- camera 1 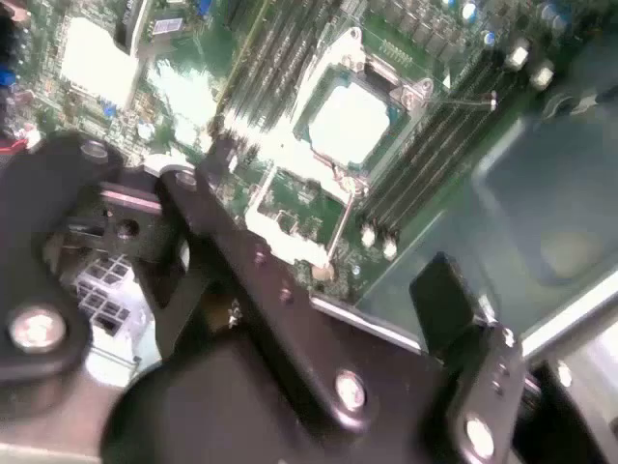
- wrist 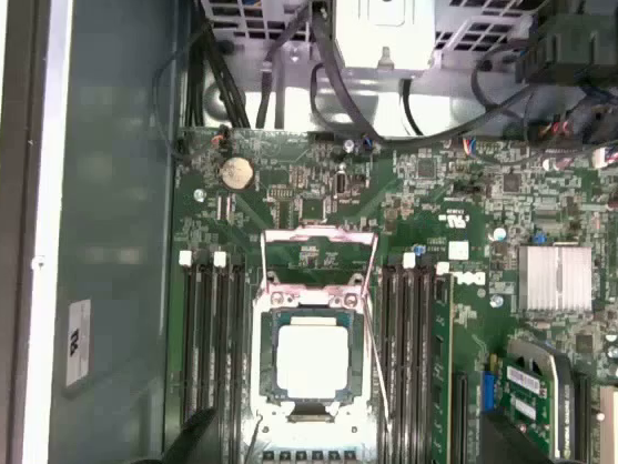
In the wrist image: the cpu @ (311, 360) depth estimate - 10.4 inches
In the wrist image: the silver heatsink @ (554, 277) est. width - 1.9 inches
